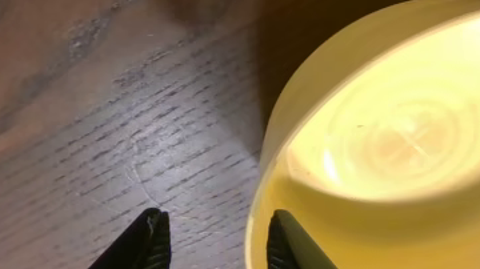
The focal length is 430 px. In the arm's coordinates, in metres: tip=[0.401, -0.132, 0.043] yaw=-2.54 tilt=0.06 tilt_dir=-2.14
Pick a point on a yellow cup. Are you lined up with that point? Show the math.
Yellow cup: pixel (452, 149)
Where the gripper would land: (204, 127)
Gap right in the image ≈ 0.083 m
Gap up in the image ≈ -0.007 m
Image right, in the arm's axes = (cos(yaw), sin(yaw)) = (cos(-2.54), sin(-2.54)) = (-0.824, -0.566)
Image up, in the arm's axes = (-sin(yaw), cos(yaw)) = (0.566, -0.824)
Move = gap right × image right + gap up × image up = 0.083 × (-0.824, -0.566) + (-0.007) × (0.566, -0.824) = (-0.072, -0.041) m
New position = tip + move = (0.401, -0.132) + (-0.072, -0.041) = (0.329, -0.173) m
Length of the move = √((-0.072)² + (-0.041)²) = 0.083 m
Lined up (within 0.02 m)? 0.083 ≥ 0.02, so no
